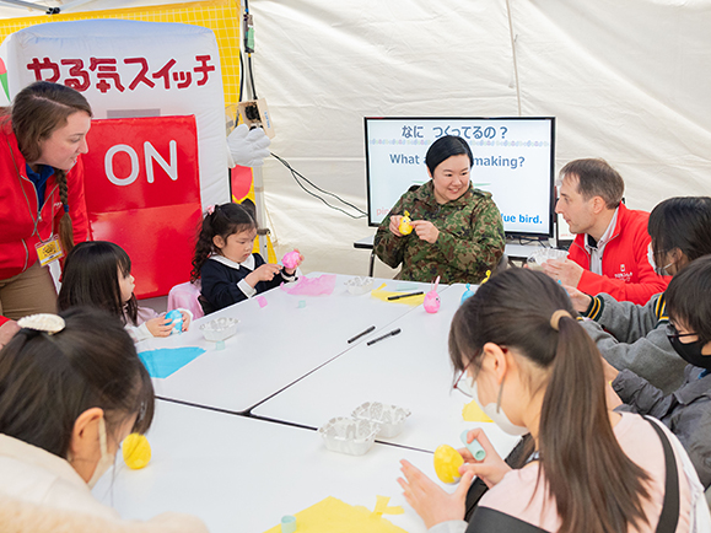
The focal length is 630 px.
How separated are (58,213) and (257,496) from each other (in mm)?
1798

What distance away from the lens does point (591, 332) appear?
1.89 metres

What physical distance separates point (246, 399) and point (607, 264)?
63.4 inches

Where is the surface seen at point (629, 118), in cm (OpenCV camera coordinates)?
(172, -93, 393)

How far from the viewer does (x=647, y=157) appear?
13.0 feet

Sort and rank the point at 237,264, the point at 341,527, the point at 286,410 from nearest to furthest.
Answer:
the point at 341,527 → the point at 286,410 → the point at 237,264

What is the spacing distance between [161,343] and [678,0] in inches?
135

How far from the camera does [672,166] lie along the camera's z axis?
390 centimetres

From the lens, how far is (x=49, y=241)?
98.8 inches

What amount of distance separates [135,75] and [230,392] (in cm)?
216

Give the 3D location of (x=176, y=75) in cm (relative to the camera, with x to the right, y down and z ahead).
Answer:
(-93, -99, 329)

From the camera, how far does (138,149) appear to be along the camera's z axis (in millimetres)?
3161

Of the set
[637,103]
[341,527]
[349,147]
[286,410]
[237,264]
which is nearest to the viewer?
[341,527]

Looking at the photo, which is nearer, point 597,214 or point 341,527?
point 341,527

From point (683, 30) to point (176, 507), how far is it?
3.79m

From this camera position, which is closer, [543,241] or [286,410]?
[286,410]

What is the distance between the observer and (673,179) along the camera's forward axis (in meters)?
3.92

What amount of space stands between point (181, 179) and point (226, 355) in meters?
1.57

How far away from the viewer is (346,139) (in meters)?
4.84

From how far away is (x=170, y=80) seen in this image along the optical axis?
130 inches

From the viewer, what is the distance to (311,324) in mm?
2273

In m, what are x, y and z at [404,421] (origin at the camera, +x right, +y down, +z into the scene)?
(0.11, 0.36, 1.47)

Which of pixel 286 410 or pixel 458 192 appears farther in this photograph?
pixel 458 192
